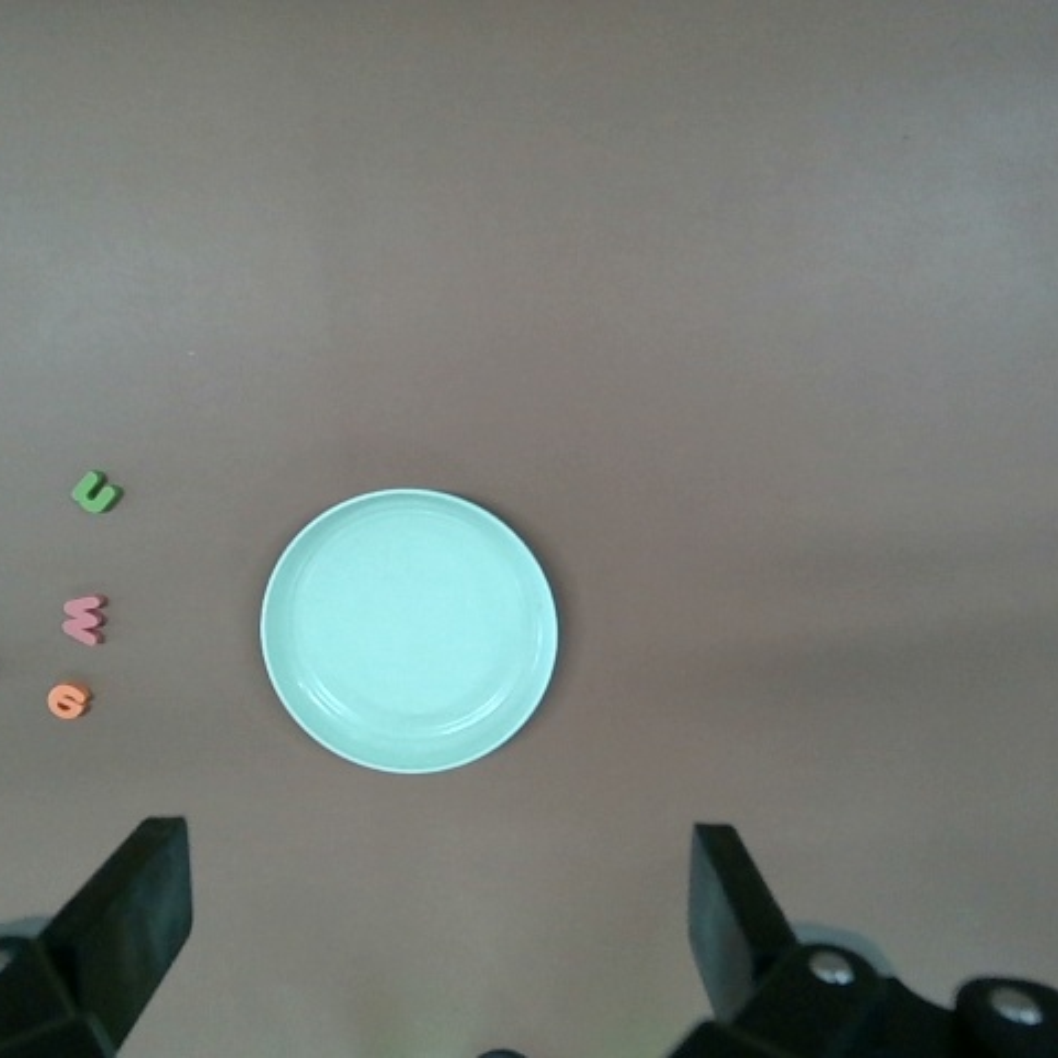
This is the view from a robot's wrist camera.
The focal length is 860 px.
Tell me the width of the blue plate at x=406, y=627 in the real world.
Around 199 millimeters across.

